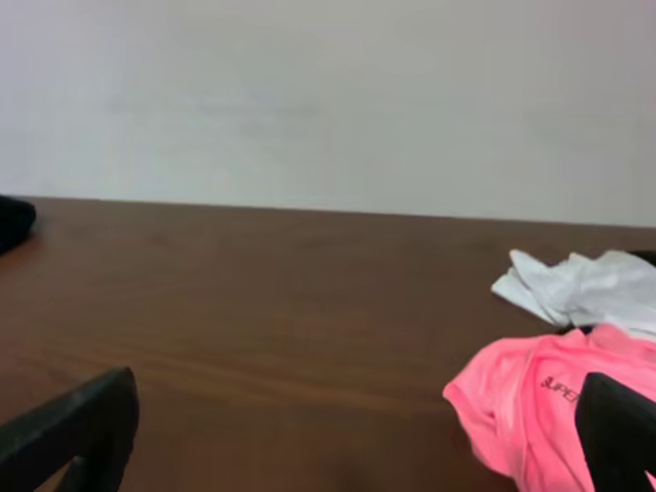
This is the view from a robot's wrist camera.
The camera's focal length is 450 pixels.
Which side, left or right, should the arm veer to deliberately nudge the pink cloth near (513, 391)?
right

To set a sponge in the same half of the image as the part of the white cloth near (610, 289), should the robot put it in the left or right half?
right

